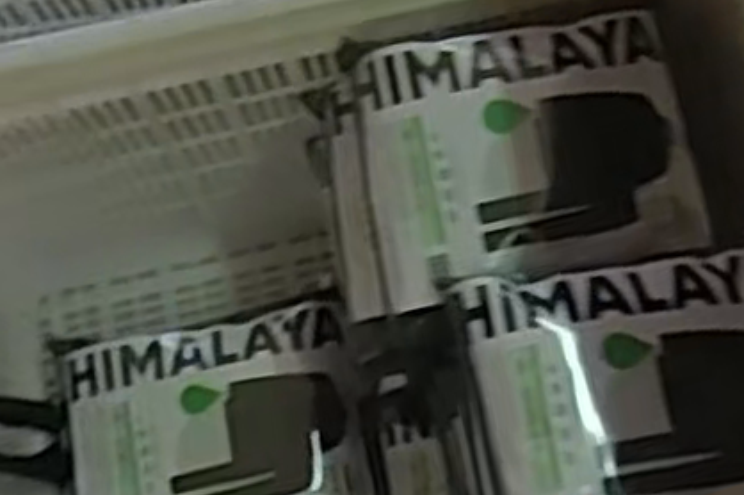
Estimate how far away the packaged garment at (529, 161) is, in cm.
99.8
